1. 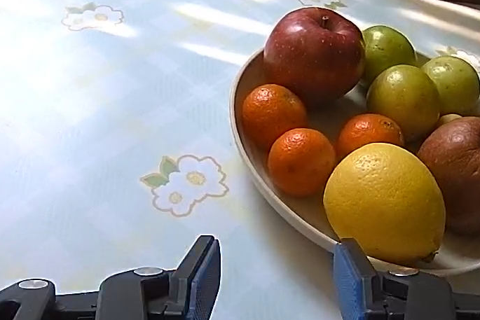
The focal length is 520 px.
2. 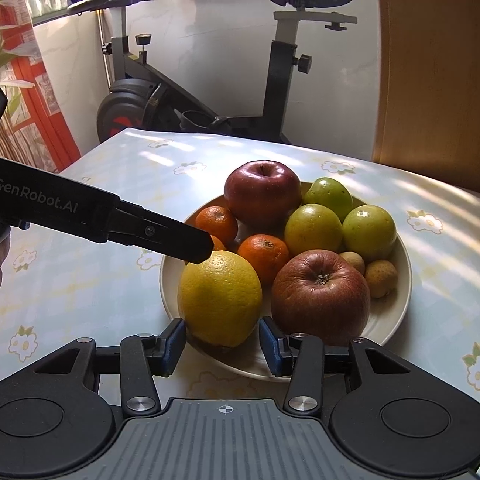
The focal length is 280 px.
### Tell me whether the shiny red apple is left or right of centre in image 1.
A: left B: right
B

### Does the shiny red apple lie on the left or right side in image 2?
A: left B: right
B

